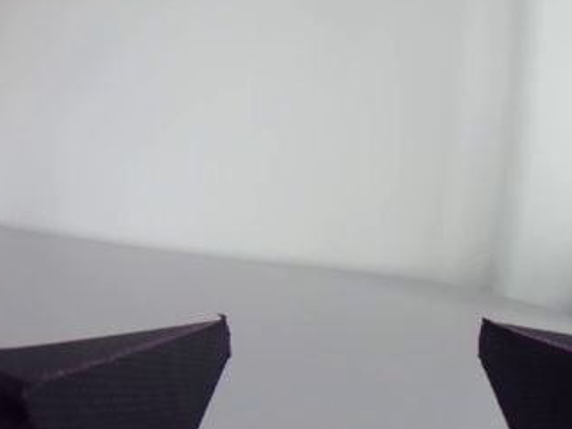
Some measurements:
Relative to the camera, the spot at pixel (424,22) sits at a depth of 70 cm.
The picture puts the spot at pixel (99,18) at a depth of 76 cm.
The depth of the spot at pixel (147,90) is 78 cm.
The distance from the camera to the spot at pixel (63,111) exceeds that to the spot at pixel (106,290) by 22 cm.
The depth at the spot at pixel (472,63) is 71 cm.
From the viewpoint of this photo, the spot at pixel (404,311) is 60 cm away.
